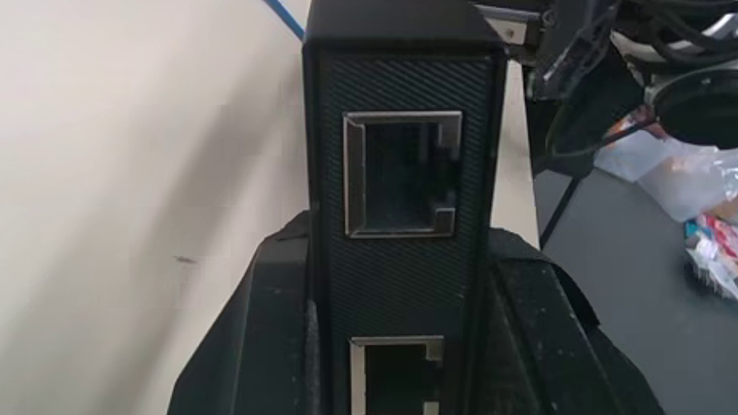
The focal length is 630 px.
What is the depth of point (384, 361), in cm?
7.9
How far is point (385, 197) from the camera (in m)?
0.072
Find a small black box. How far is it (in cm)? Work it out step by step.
Position in the image: (404, 62)
Edges: (310, 209), (490, 209)
Apparent size = 490 − 310 = 180 px
Physical size ≈ 2.1 cm
Depth = focal length × physical size ÷ apparent size = 630 × 2.1 ÷ 180 = 7.3 cm
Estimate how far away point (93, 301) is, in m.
0.196
